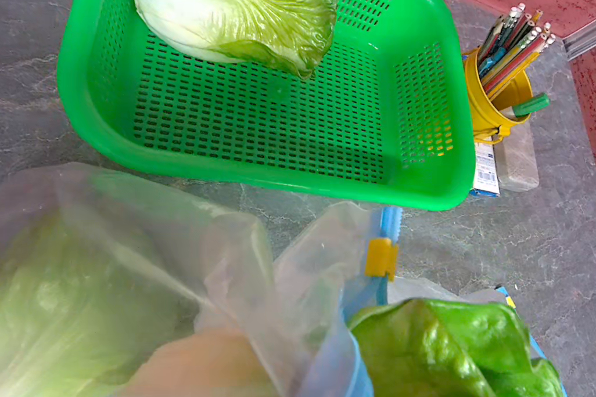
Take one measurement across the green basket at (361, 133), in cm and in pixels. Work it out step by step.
Real size ≈ 37.2 cm
Edges: (73, 0), (463, 81)
Size in pixels = sqrt((463 - 73)^2 + (81 - 0)^2) = 398 px
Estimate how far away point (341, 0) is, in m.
0.47
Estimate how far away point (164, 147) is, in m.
0.36
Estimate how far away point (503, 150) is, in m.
0.55
